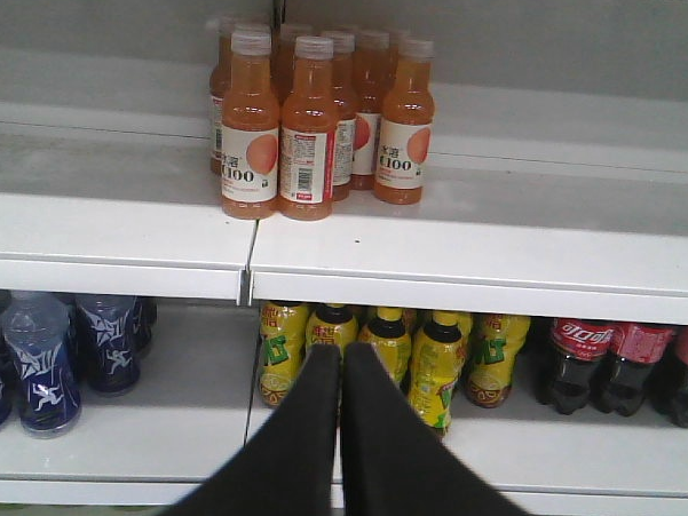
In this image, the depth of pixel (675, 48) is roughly 31.3in.
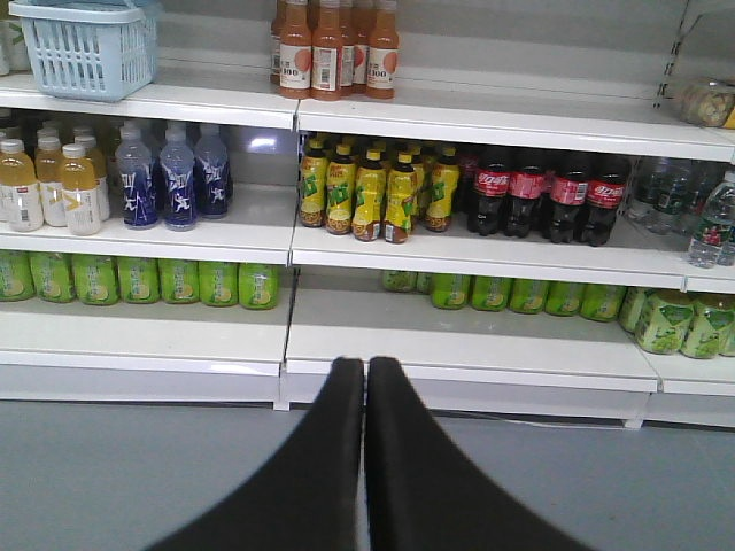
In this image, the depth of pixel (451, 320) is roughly 58.5in.
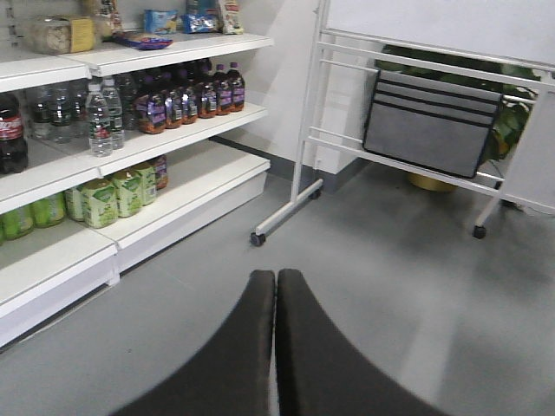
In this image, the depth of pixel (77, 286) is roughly 51.7in.
